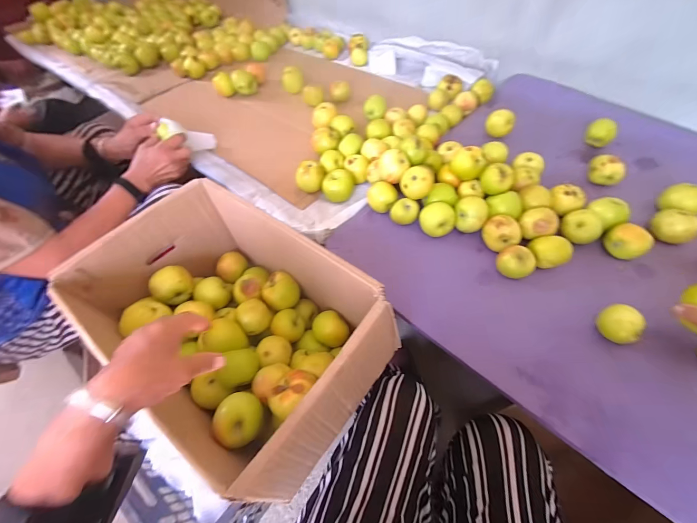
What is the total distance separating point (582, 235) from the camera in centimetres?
53.2

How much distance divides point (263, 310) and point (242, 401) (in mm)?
160

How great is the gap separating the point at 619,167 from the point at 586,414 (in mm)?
481

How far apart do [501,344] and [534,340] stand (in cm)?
5.8

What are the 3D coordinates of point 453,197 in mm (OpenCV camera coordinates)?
(204, -125, 584)

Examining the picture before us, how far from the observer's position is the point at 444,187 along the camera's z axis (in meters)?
0.593

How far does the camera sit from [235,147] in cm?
78.0

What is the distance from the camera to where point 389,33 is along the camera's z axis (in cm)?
98.9

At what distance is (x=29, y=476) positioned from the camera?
0.667 ft

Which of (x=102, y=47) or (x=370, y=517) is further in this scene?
(x=102, y=47)

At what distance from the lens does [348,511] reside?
35.2 cm

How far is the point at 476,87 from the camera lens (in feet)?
2.672

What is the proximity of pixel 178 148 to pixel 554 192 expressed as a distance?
79.6 cm

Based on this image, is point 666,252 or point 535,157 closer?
point 666,252

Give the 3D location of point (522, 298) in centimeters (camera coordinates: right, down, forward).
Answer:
(29.7, 6.3, 51.2)

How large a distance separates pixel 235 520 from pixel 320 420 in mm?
400

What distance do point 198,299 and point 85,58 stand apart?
126.1 cm

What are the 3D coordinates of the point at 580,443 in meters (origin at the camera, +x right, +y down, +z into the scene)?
(0.296, 0.231, 0.382)

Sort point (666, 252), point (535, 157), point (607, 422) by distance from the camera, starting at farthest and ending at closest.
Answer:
1. point (535, 157)
2. point (666, 252)
3. point (607, 422)

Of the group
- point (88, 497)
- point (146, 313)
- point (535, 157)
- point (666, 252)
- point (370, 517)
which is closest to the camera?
point (88, 497)

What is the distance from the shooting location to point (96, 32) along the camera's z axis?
1.129m

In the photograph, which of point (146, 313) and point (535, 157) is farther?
point (535, 157)

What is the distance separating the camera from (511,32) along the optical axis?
764 millimetres
